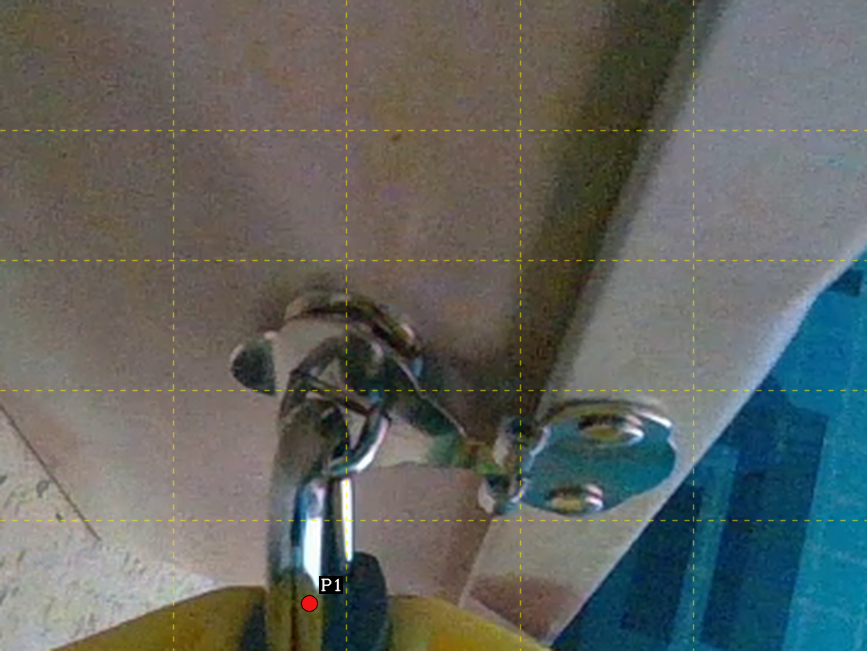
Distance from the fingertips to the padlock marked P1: 2.3 cm.
